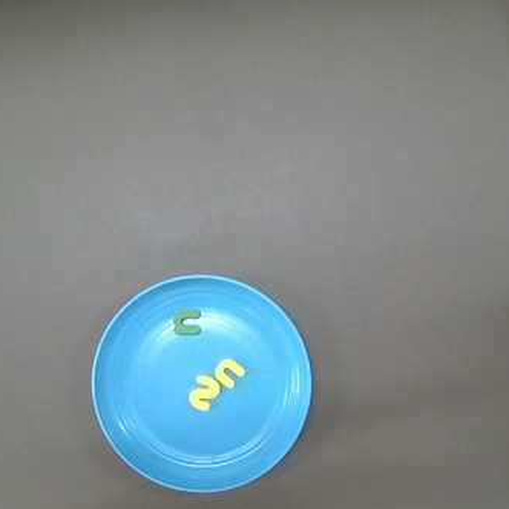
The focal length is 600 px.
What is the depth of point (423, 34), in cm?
54.2
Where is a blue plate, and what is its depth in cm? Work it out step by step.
Location: (193, 449)
Edges: (92, 384), (310, 384)
Size in the image = 310 - 92 = 218 px
True size ≈ 19.6 cm
Depth = focal length × true size / size in the image = 600 × 19.6 / 218 = 53.9 cm
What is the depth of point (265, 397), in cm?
55.1
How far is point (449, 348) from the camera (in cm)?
56.0
